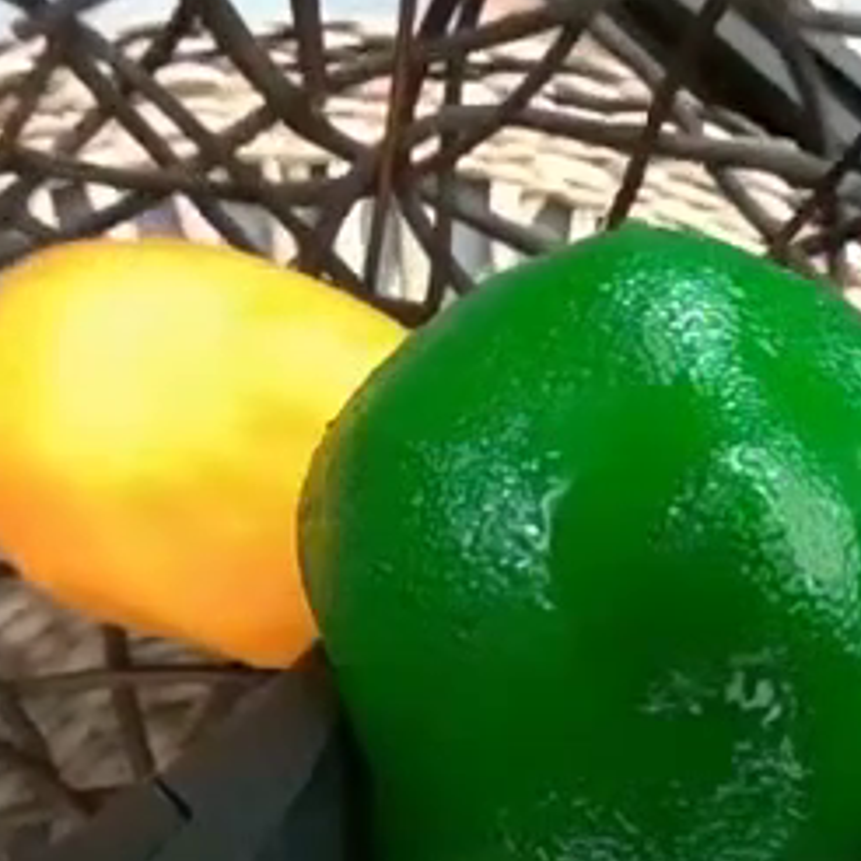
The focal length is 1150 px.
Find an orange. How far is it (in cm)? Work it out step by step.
Pixel: (127, 442)
Endpoints: (93, 617), (201, 244)
Size in pixels = sqrt((201 - 93)^2 + (617 - 244)^2) = 388 px
Actual size: about 4.9 cm
Depth = focal length * actual size / size in pixels = 1150 * 4.9 / 388 = 14.5 cm
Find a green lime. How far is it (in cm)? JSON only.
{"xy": [652, 705], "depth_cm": 7.6}
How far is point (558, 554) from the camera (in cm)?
7.6
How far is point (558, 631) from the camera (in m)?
0.08
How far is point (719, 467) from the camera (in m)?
0.07
